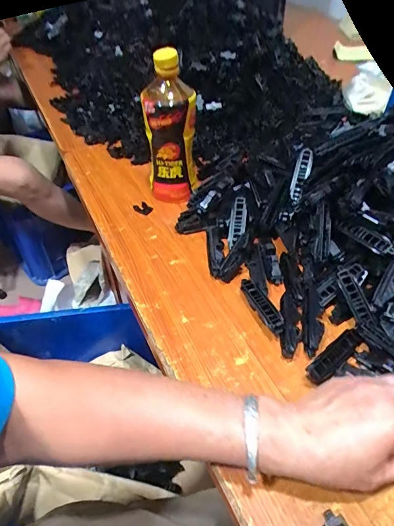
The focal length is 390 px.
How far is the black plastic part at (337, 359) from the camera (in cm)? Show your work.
Endpoints: (310, 381), (358, 334)
Physical span ≈ 6.6 cm
Span in the image = √((358 − 310)² + (381 − 334)²) = 67 px
Depth = focal length × physical span / span in the image = 390 × 6.6 / 67 = 38.4 cm
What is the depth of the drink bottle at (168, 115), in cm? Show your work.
Endpoints: (167, 46), (169, 202)
Physical span ≈ 21.4 cm
Span in the image = √((169 − 167)² + (202 − 46)²) = 156 px
Depth = focal length × physical span / span in the image = 390 × 21.4 / 156 = 53.5 cm
